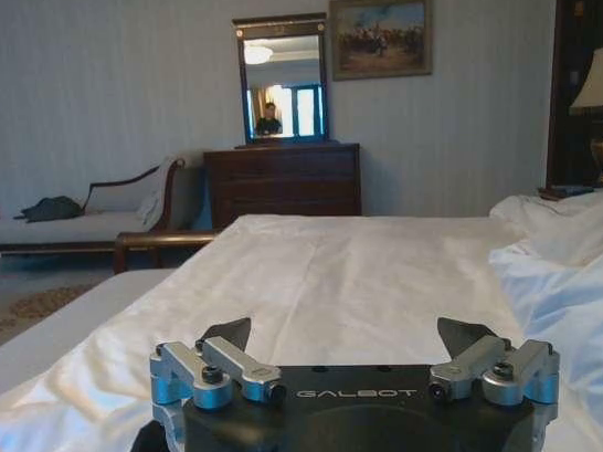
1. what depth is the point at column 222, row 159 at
3.2 meters
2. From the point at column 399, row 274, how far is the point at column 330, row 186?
2.2 meters
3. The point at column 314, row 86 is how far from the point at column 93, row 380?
3.1 meters
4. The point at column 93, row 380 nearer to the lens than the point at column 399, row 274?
Yep
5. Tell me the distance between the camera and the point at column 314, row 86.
3.5 meters
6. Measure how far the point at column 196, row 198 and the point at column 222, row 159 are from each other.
0.4 meters
